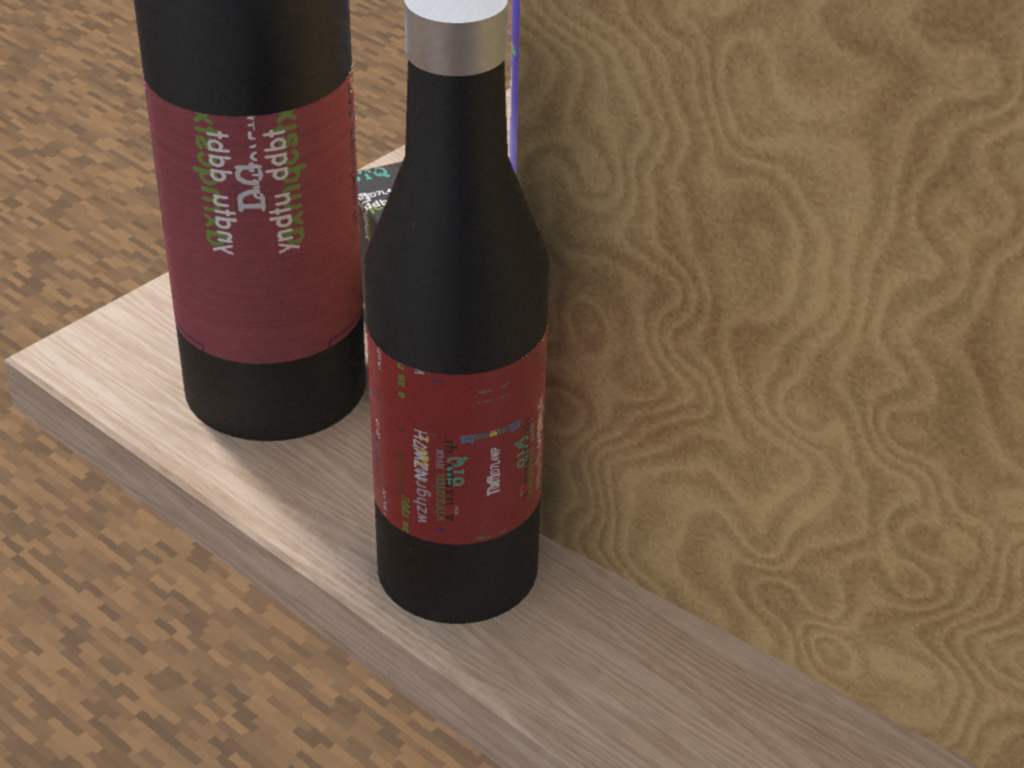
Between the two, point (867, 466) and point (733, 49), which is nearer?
point (733, 49)

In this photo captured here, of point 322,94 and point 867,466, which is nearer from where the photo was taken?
point 867,466

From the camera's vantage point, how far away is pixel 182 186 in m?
0.640

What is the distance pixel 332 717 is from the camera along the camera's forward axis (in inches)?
60.42

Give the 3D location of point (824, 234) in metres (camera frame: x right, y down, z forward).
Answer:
(0.091, -0.044, 0.513)

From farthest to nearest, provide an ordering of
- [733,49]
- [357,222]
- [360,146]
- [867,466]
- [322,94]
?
[360,146] → [357,222] → [322,94] → [867,466] → [733,49]

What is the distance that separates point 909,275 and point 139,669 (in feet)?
3.926

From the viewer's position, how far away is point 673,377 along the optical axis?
1.908 ft

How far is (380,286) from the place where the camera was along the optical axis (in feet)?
1.815

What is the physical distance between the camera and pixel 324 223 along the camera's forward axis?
655 mm

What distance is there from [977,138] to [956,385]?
80 millimetres

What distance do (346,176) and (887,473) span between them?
235 mm

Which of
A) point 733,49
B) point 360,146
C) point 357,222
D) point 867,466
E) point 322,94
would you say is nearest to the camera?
point 733,49

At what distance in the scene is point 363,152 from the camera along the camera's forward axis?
226.0 centimetres

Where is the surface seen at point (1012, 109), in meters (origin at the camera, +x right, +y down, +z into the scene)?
(0.130, -0.071, 0.454)

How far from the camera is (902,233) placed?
1.626 feet

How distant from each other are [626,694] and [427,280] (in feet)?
0.549

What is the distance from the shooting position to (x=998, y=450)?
514mm

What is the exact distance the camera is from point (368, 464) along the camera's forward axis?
0.698m

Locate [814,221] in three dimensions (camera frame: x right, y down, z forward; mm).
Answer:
(88, -47, 512)

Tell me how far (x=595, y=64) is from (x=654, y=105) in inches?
0.90

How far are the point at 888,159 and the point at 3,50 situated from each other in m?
2.166

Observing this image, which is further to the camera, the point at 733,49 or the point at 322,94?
the point at 322,94
